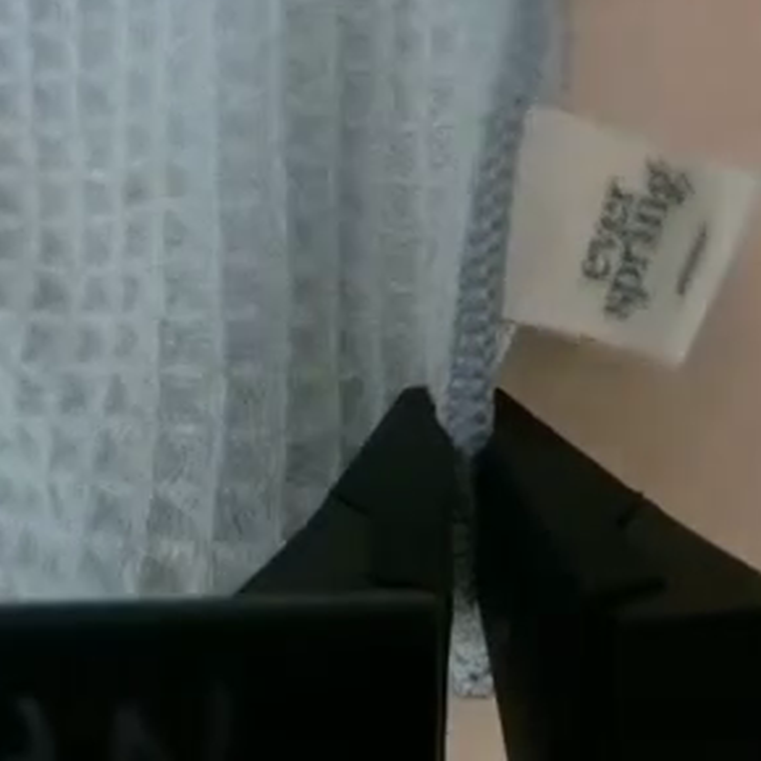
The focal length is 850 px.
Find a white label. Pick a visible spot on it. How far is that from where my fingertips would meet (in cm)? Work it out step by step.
Where the fingertips would meet: pixel (455, 445), depth ~ 11.0 cm
White label: pixel (628, 219), depth ~ 11.0 cm
Forward = object depth - fingertip depth = 11.0 - 11.0 = 0.0 cm
Right of the fingertips ~ 2.2 cm
Down from the fingertips ~ -2.9 cm
Total distance = sqrt(forward**2 + right**2 + down**2) = sqrt(0.0**2 + 2.2**2 + (-2.9)**2) = 3.6 cm
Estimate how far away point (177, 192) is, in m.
0.12
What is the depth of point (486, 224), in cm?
10.9
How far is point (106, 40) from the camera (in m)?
0.12
